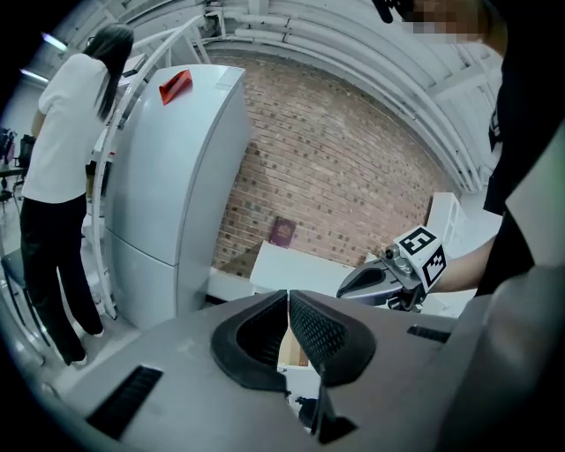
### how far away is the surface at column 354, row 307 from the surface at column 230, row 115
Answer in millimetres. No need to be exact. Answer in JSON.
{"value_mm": 704}

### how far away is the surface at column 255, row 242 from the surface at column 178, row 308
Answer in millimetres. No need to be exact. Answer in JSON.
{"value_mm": 676}

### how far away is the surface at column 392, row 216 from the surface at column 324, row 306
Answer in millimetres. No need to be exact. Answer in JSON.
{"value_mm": 1490}

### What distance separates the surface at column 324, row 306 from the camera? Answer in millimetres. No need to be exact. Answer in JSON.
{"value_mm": 70}

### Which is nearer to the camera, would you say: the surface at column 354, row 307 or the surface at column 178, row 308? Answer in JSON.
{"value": "surface at column 354, row 307"}

